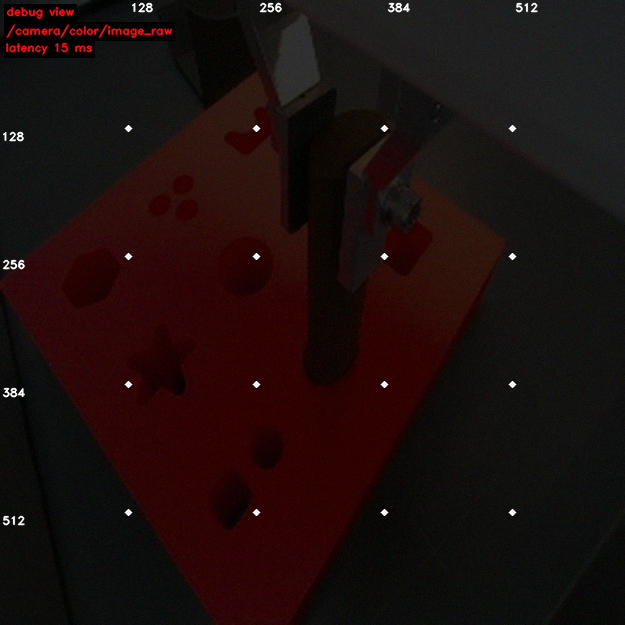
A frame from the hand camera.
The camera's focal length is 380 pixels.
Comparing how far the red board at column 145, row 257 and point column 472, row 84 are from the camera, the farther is the red board at column 145, row 257.
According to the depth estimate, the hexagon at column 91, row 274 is 251 mm from the camera.
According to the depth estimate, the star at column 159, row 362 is 225 mm from the camera.
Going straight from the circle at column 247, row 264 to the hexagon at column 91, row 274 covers 103 mm.
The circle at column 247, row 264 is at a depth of 261 mm.
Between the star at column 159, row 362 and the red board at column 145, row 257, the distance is 54 mm.
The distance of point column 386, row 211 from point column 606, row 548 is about 209 mm.
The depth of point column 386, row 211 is 116 mm.
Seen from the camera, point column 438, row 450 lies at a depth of 238 mm.
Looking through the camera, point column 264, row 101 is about 311 mm away.
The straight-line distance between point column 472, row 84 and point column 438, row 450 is 201 mm.
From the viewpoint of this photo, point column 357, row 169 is 117 mm away.
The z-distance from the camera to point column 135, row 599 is 204 mm.
